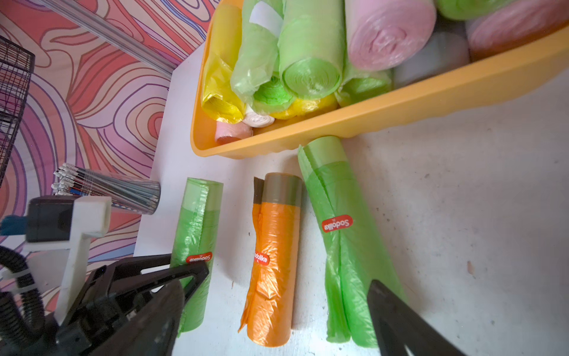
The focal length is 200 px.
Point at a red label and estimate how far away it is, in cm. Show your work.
Position in the image: (342, 221)
Endpoints: (322, 227), (352, 219)
Apparent size = √((352 - 322)² + (227 - 219)²) = 31 px
True size ≈ 2.4 cm
Depth = focal length × true size / apparent size = 200 × 2.4 / 31 = 15.5 cm
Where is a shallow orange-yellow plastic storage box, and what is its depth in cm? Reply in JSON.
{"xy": [492, 80], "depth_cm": 9.6}
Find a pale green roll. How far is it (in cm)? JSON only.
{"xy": [313, 32], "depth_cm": 14.1}
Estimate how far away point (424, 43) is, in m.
0.125
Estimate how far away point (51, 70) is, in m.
0.496
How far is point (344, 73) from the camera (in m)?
0.157
